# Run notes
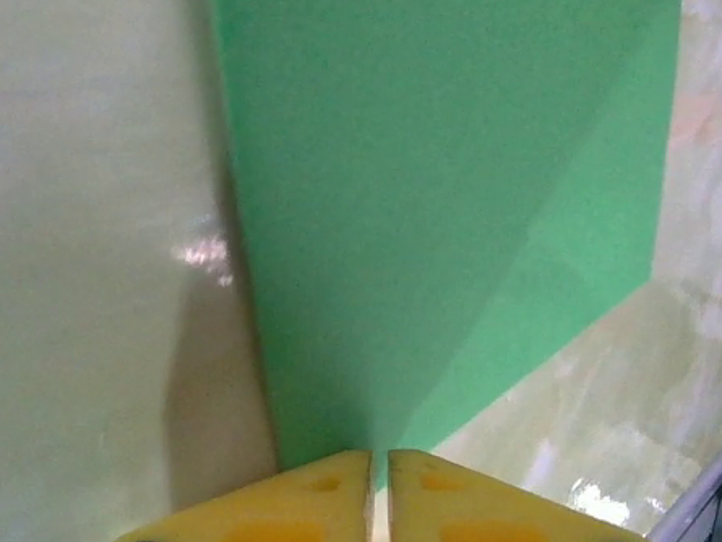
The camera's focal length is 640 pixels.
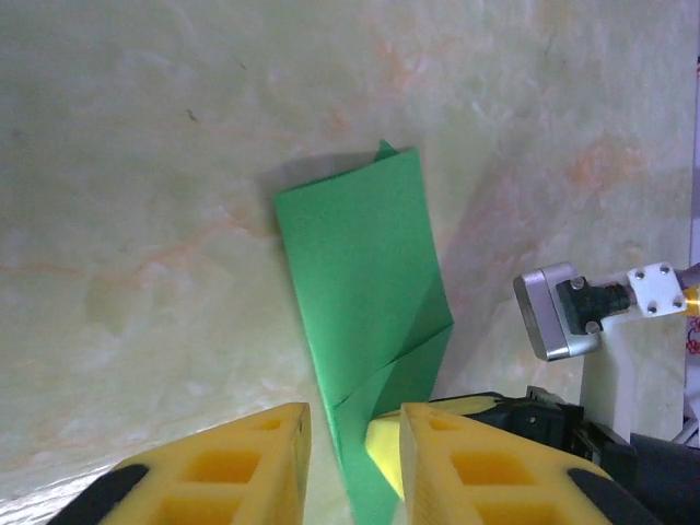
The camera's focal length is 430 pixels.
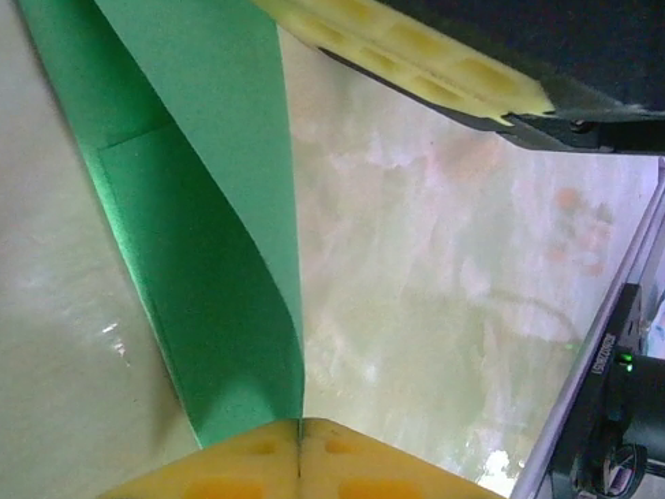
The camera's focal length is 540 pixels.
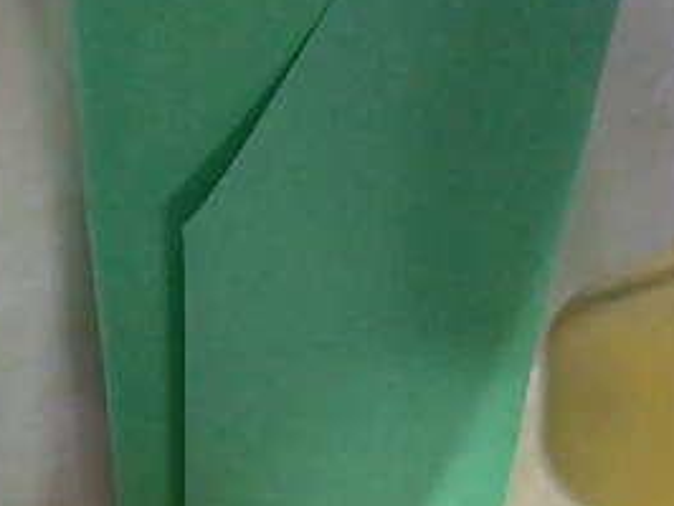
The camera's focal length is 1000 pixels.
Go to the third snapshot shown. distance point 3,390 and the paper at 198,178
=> From point 3,390 to the paper at 198,178 it is 1.6 in.
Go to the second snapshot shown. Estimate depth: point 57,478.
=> Looking through the camera, point 57,478 is about 5.3 in away.
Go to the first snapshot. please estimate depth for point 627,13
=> From the look of it, point 627,13 is 4.0 in from the camera.
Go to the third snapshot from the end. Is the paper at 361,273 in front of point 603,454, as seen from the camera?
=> No
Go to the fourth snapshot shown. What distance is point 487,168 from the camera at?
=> The z-distance from the camera to point 487,168 is 4.1 in.
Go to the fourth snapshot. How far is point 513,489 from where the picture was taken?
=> Seen from the camera, point 513,489 lies at a depth of 4.4 in.
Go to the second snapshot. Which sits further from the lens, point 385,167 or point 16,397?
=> Comparing how far point 16,397 and point 385,167 are from the camera, the farther is point 385,167.
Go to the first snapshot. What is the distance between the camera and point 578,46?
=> The distance from the camera to point 578,46 is 3.8 in.
